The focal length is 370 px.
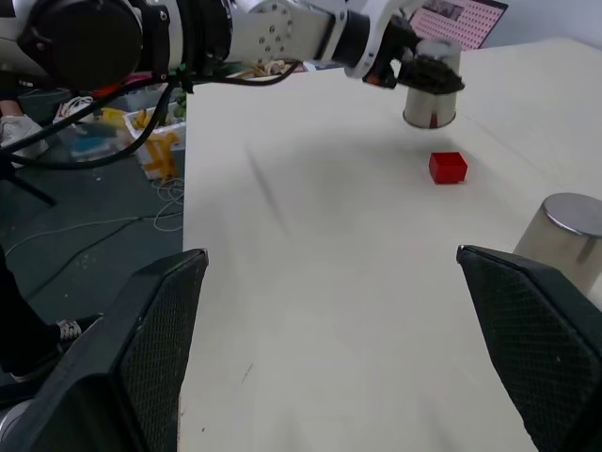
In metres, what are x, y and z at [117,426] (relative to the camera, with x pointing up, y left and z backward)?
(-0.032, 0.029, -0.059)

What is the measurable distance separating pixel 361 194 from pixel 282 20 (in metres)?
0.176

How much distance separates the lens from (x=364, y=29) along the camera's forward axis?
326 millimetres

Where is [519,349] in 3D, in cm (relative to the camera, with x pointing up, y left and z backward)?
(-2.6, -4.6, -7.6)

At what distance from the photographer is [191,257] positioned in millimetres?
95

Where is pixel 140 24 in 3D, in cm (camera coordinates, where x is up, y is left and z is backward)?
(13.6, 10.4, -24.7)

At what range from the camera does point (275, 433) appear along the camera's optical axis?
0.214 meters

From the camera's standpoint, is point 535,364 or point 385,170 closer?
point 535,364

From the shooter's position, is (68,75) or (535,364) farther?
(68,75)

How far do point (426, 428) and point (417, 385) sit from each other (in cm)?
2.6

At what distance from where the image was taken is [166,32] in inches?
10.32

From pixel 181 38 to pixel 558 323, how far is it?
0.290 m

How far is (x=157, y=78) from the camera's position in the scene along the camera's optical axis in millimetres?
282

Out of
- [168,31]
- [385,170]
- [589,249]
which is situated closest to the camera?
[589,249]

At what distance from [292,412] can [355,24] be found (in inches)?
12.26

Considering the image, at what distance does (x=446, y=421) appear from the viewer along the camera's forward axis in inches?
8.34

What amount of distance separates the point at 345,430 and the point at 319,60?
30.1 cm

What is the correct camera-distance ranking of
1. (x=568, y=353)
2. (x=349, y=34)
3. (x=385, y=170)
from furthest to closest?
1. (x=385, y=170)
2. (x=349, y=34)
3. (x=568, y=353)

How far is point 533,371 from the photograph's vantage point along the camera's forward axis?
71 millimetres

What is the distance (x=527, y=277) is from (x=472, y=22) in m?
1.040

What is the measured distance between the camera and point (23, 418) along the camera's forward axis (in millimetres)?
50

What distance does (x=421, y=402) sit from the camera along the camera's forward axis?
0.727 ft

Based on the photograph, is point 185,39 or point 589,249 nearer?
point 589,249
